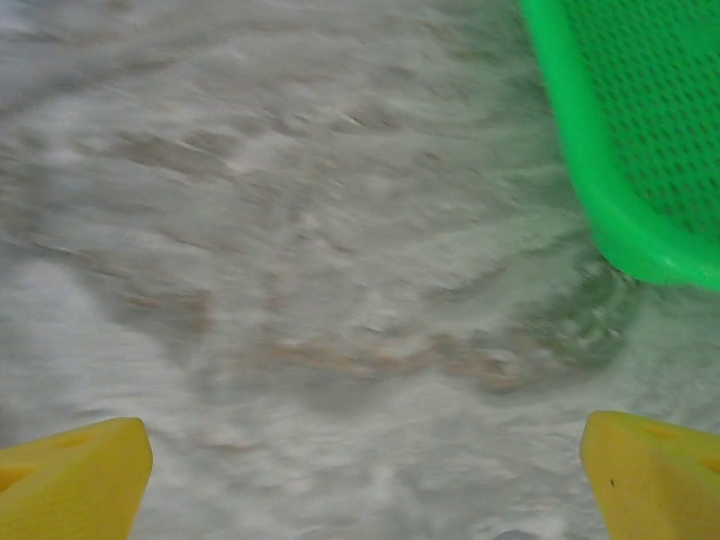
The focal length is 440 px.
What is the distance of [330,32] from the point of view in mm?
346

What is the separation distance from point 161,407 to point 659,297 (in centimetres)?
28.9

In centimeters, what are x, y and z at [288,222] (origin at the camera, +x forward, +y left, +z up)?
(29.2, 4.8, 3.2)

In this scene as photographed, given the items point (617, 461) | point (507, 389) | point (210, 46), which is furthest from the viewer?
point (210, 46)

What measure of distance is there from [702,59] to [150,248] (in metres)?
0.377

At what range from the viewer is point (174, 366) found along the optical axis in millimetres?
271

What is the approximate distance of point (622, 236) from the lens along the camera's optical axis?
0.151m

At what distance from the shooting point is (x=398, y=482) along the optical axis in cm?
22.4

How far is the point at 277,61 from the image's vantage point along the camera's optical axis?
345 mm

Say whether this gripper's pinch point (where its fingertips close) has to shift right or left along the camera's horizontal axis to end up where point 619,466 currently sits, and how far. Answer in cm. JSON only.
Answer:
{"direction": "right", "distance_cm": 4.8}

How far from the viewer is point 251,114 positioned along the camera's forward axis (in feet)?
1.087

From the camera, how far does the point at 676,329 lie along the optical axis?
0.733ft

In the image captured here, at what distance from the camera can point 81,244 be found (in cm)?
32.0

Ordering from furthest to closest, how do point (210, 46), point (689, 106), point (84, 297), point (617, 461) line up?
point (210, 46)
point (84, 297)
point (689, 106)
point (617, 461)

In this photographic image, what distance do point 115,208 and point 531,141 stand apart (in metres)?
0.297

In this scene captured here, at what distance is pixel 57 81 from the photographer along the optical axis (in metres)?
0.391

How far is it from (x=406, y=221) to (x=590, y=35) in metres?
0.178

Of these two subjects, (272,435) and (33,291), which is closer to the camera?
(272,435)

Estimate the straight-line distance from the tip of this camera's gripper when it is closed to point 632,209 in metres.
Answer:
0.123

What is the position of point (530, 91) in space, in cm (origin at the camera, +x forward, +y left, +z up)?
(29.0, -11.2, 11.9)

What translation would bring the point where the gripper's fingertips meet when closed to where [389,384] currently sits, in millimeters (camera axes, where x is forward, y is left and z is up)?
(149, -15, -27)

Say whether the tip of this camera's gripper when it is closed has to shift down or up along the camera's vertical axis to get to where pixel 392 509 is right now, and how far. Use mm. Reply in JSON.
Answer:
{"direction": "down", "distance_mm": 85}

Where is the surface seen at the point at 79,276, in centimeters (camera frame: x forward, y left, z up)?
(31.0, 20.1, -0.4)

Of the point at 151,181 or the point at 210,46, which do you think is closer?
the point at 151,181

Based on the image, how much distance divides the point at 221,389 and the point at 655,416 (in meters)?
0.232

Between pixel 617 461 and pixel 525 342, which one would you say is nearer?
pixel 617 461

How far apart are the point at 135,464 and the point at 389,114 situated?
27.1 centimetres
